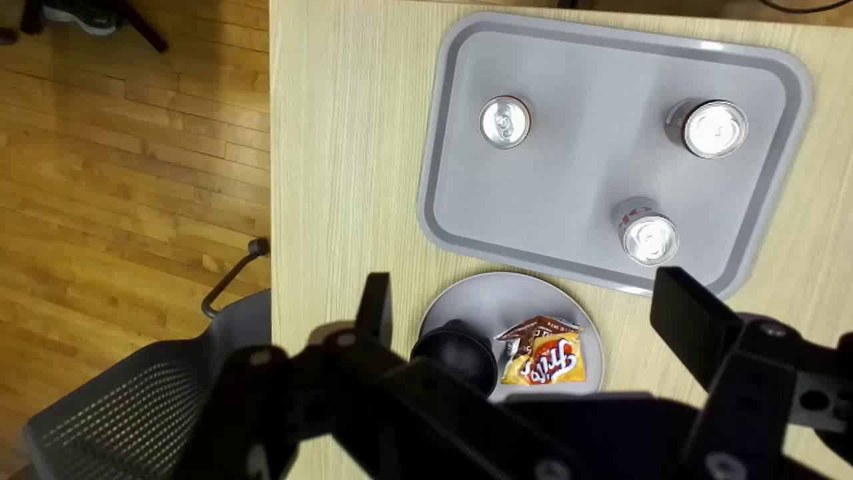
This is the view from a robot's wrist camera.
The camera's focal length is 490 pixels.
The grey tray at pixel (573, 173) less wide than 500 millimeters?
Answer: yes
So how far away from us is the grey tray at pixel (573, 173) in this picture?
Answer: Along the camera's viewing axis, the grey tray at pixel (573, 173) is 612 millimeters out.
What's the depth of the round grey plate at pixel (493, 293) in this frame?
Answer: From where the picture was taken, the round grey plate at pixel (493, 293) is about 682 millimeters away.
